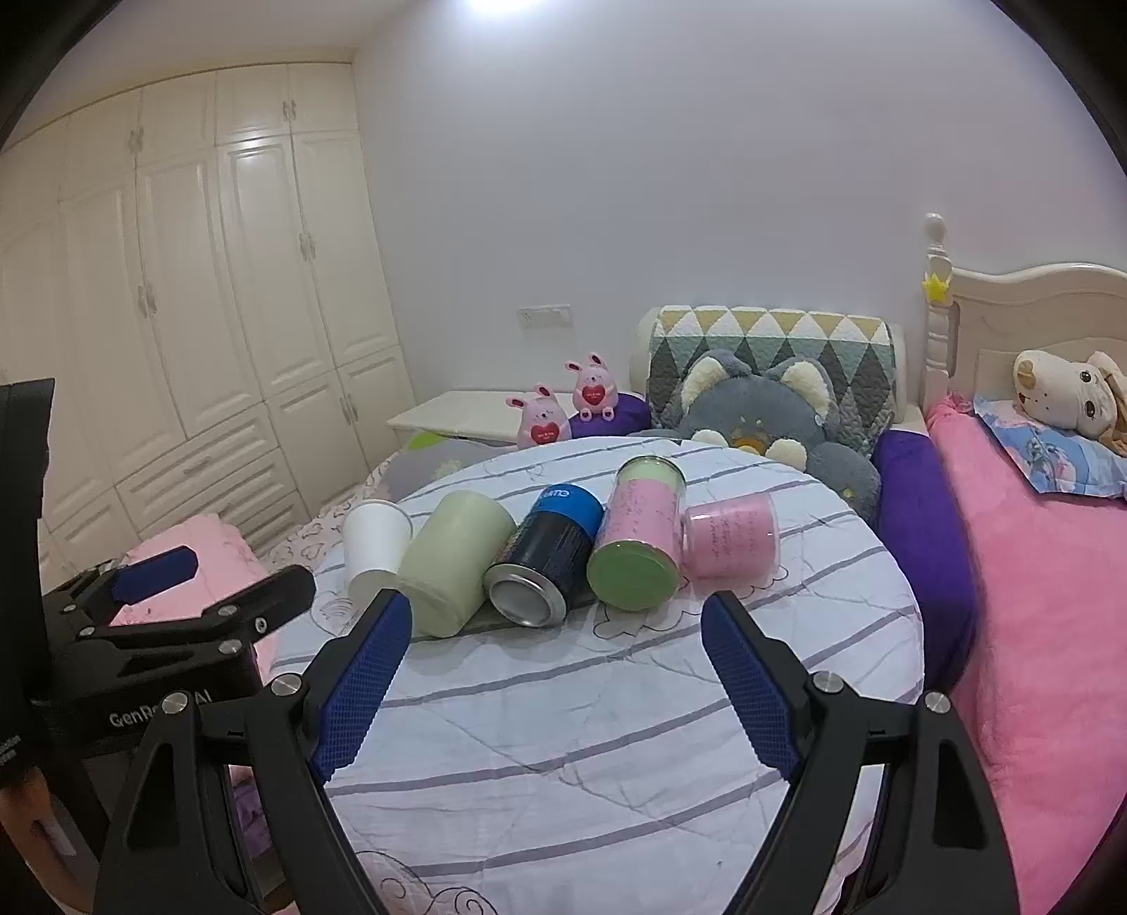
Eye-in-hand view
To reach the horizontal middle of the picture, the white paper cup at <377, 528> must slide right.
The displacement taking the blue printed metal can at <537, 576> to the white paper cup at <377, 528>, expressed in the camera's left/right, up/down and forward/back, is 143 millimetres left, 22 millimetres up and 71 millimetres forward.
